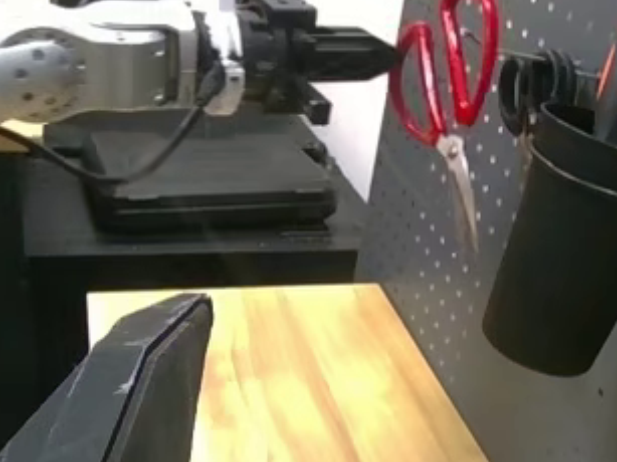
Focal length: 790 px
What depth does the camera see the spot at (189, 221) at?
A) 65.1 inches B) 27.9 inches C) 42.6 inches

C) 42.6 inches

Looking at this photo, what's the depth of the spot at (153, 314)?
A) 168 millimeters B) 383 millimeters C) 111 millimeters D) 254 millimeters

C) 111 millimeters

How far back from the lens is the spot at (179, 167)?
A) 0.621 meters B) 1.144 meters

B) 1.144 meters

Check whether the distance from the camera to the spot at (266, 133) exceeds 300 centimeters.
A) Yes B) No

B) No

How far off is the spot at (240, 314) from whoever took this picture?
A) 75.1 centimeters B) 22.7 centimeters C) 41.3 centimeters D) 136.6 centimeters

A) 75.1 centimeters

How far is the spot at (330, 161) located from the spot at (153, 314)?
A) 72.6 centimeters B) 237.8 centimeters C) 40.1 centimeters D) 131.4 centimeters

D) 131.4 centimeters

